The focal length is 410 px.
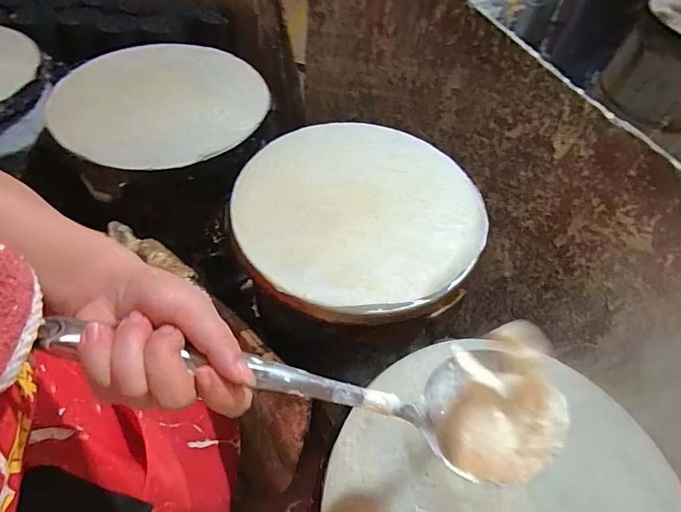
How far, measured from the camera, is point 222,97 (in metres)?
0.782

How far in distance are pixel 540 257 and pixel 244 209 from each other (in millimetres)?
555

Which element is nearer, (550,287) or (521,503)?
(521,503)

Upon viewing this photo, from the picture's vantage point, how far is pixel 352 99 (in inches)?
52.35

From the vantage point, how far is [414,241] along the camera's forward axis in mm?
593

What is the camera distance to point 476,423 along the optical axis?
0.912 feet

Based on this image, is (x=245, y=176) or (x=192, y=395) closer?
(x=192, y=395)

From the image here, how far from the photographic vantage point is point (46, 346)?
0.692 ft

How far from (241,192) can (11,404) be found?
445 mm

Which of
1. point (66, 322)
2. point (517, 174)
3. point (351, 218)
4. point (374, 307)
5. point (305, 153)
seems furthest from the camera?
point (517, 174)

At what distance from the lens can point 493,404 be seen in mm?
283

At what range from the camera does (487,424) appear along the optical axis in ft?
0.904

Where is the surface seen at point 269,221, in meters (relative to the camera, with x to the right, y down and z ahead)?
(-0.105, -0.050, 0.595)

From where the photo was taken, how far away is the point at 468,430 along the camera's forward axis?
0.277 metres

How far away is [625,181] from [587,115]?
11.7 cm

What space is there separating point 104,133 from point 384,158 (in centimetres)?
51.5

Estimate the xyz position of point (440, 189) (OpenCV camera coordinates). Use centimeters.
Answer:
(16.2, -10.8, 66.0)

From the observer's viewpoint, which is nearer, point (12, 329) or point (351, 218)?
point (12, 329)

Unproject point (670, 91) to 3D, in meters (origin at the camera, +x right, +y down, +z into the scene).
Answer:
(1.027, -0.513, 1.263)

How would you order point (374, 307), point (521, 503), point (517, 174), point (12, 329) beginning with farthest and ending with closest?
point (517, 174) > point (374, 307) > point (521, 503) > point (12, 329)

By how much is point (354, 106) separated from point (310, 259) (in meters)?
0.928

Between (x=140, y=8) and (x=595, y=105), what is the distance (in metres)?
1.137

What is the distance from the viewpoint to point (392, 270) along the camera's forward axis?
562mm
